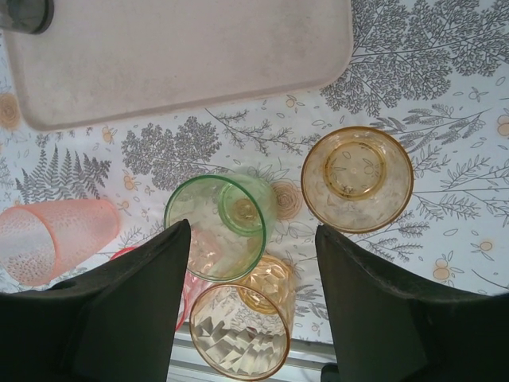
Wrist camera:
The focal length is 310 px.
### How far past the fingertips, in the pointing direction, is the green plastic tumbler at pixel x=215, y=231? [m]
0.099 metres

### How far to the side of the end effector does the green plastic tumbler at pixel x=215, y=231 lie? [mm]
42 millimetres to the left

